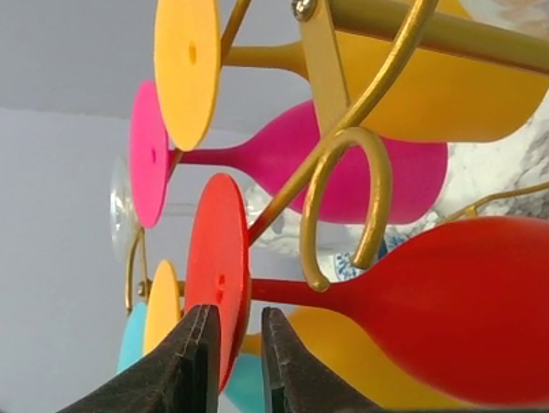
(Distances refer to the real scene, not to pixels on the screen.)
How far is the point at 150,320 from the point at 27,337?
0.532m

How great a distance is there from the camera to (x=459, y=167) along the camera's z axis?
560 millimetres

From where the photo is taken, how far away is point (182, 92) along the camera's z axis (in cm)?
22.8

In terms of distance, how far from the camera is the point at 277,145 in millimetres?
302

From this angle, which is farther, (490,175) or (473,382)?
(490,175)

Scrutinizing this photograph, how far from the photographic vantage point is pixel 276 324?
12.3 cm

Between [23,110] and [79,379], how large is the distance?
1.378 feet

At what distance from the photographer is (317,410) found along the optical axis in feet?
0.245

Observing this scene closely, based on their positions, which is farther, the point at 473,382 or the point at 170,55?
the point at 170,55

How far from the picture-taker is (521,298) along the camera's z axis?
0.186 m

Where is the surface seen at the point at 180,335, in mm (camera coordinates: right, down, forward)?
(-21, 28, 115)

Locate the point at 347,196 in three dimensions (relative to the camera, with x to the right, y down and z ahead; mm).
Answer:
(42, -5, 311)

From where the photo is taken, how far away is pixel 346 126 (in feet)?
0.393

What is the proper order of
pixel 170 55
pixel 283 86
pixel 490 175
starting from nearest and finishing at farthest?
pixel 170 55 < pixel 490 175 < pixel 283 86

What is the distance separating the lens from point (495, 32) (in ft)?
0.538

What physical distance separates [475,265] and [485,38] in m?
0.077

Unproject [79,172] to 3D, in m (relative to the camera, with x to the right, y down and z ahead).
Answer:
(-0.301, -0.051, 0.823)

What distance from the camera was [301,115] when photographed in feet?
1.021

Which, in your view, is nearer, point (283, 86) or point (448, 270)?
point (448, 270)

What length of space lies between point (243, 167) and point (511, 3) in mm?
152

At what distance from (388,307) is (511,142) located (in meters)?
0.368

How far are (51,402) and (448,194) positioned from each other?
1.862ft

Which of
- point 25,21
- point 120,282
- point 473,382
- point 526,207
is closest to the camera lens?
point 473,382
